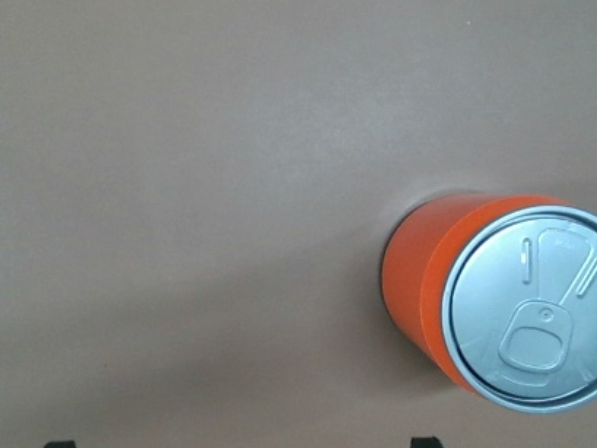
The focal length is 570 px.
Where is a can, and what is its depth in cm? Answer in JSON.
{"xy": [520, 291], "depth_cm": 44.1}
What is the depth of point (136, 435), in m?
0.66
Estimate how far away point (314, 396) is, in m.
0.65
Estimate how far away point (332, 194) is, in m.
0.63
